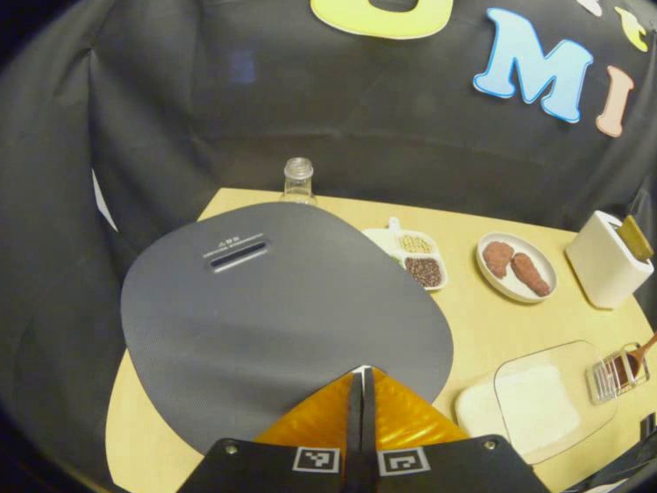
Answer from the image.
distance camera to pixel x=389, y=45	445mm
pixel x=372, y=147 depth from viewpoint	630mm
pixel x=501, y=150 camera depth	600mm
depth at pixel x=237, y=105	561mm
